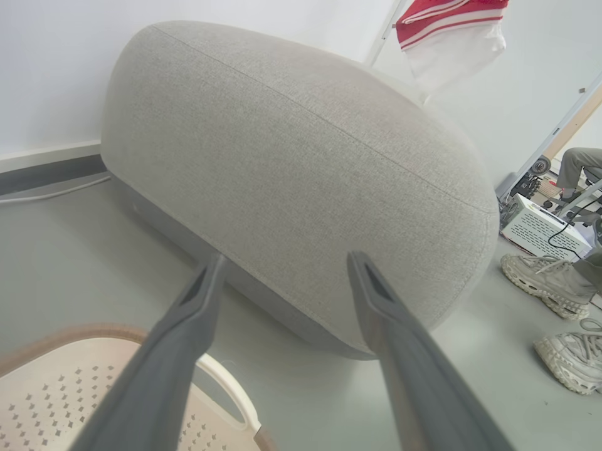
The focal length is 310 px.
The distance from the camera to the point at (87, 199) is 56.5 cm.
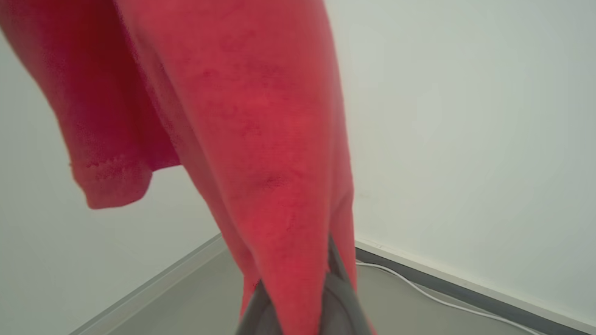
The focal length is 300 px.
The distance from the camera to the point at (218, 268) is 76.0 cm.
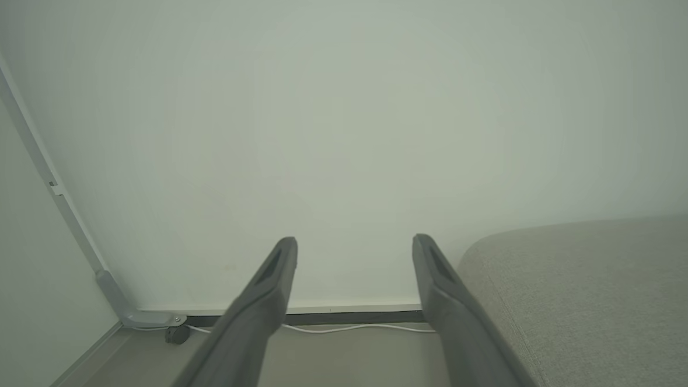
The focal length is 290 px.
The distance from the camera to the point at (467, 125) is 56.8 cm.
